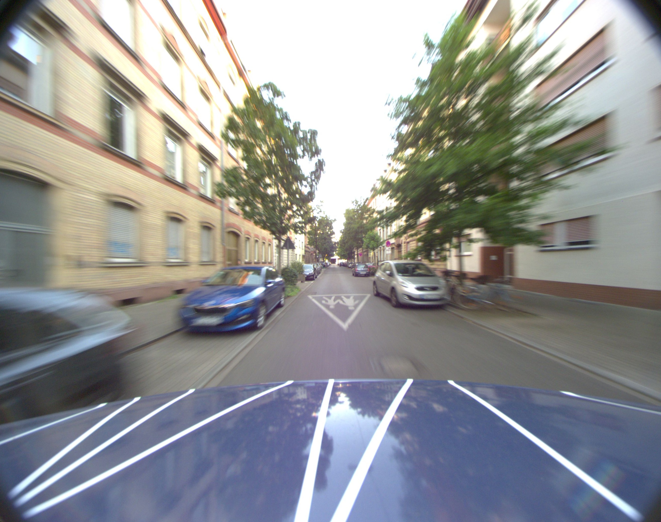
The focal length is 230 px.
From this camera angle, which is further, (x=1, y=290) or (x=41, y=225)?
(x=41, y=225)

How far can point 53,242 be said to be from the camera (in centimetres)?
547

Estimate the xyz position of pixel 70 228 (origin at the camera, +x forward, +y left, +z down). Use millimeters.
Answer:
(5773, 6504, -880)

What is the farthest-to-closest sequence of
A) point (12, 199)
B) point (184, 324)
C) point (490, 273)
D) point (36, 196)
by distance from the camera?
point (490, 273) → point (36, 196) → point (12, 199) → point (184, 324)

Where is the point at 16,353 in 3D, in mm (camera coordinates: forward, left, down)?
(1432, 1945, 556)

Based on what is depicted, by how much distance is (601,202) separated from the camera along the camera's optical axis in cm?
723

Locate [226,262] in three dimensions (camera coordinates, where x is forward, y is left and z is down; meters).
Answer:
(14.23, 6.45, -0.09)

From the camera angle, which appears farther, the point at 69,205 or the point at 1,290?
the point at 69,205

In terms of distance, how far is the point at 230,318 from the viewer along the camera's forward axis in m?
4.62

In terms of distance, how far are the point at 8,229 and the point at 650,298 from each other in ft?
50.1

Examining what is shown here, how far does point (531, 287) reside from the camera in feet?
32.5

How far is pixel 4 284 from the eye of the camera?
4.68 meters

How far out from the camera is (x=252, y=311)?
16.2 ft

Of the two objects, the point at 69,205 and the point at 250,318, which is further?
the point at 69,205

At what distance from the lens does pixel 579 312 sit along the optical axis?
22.1ft

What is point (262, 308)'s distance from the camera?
562cm

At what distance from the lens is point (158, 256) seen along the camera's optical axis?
28.5ft

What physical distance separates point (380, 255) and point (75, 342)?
4296 centimetres

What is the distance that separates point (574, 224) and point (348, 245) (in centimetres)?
4490

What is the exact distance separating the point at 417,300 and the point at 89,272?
360 inches

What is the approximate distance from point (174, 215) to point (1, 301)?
560 centimetres

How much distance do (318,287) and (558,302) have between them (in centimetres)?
1148

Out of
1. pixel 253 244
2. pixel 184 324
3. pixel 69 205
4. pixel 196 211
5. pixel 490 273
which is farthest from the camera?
pixel 253 244
